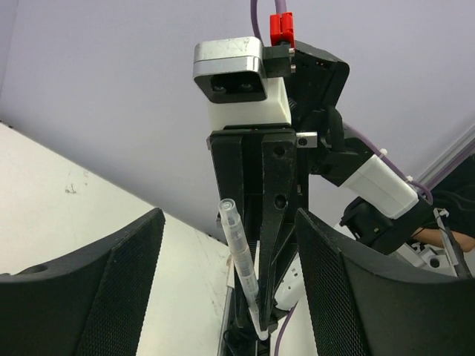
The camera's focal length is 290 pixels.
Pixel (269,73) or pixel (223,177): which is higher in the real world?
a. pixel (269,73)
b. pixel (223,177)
a.
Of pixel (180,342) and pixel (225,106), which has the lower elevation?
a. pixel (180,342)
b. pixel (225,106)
a.
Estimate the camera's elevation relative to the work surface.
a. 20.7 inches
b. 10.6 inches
a.
